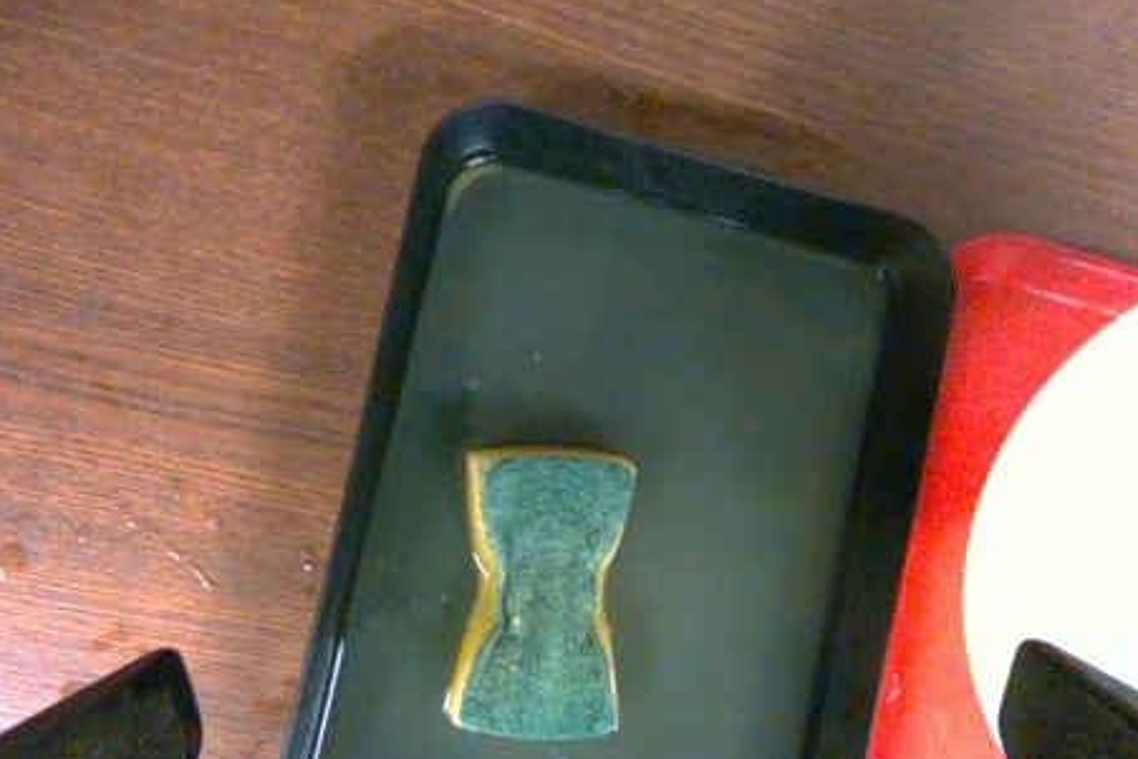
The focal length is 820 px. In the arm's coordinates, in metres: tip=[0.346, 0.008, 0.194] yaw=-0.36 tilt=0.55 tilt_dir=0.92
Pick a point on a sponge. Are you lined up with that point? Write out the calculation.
Sponge: pixel (548, 492)
Going straight down, the gripper lands at: (508, 538)
Error right in the image ≈ 0.014 m
Error up in the image ≈ 0.015 m
Image right, in the arm's axes = (cos(yaw), sin(yaw)) = (cos(-0.36), sin(-0.36)) = (0.936, -0.352)
Image up, in the arm's axes = (-sin(yaw), cos(yaw)) = (0.352, 0.936)
Move = error right × image right + error up × image up = 0.014 × (0.936, -0.352) + 0.015 × (0.352, 0.936) = (0.018, 0.009) m
New position = tip + move = (0.346, 0.008) + (0.018, 0.009) = (0.364, 0.017) m
Length of the move = √(0.018² + 0.009²) = 0.02012 m
Lined up (within 0.02 m)? 0.02012 ≥ 0.02, so no
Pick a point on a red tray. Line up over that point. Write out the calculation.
Red tray: pixel (1043, 291)
Going straight down, the gripper lands at: (508, 538)
Error right in the image ≈ 0.220 m
Error up in the image ≈ 0.098 m
Image right, in the arm's axes = (cos(yaw), sin(yaw)) = (cos(-0.36), sin(-0.36)) = (0.936, -0.352)
Image up, in the arm's axes = (-sin(yaw), cos(yaw)) = (0.352, 0.936)
Move = error right × image right + error up × image up = 0.220 × (0.936, -0.352) + 0.098 × (0.352, 0.936) = (0.240, 0.014) m
New position = tip + move = (0.346, 0.008) + (0.240, 0.014) = (0.586, 0.022) m
Length of the move = √(0.240² + 0.014²) = 0.240 m
Lined up to begin with (within 0.02 m)? 0.240 ≥ 0.02, so no
